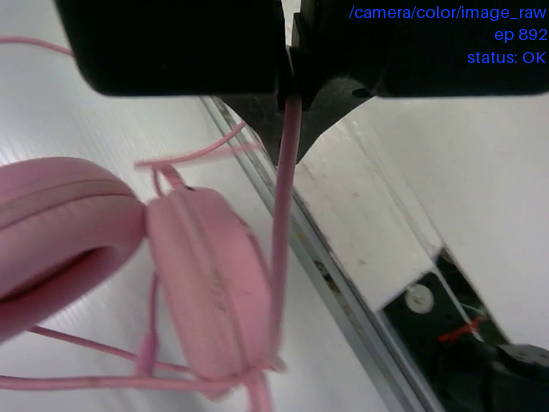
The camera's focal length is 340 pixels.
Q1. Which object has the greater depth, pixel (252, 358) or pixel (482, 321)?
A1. pixel (482, 321)

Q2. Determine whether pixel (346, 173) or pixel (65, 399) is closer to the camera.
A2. pixel (65, 399)

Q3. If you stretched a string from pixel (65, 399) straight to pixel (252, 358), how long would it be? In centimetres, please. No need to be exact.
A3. 23 cm

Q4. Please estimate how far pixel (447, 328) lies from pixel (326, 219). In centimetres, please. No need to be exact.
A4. 17 cm

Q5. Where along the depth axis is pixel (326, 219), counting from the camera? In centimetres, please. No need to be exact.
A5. 35 cm

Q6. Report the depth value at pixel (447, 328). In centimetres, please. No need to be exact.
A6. 35 cm

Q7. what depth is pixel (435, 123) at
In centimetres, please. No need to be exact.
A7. 40 cm

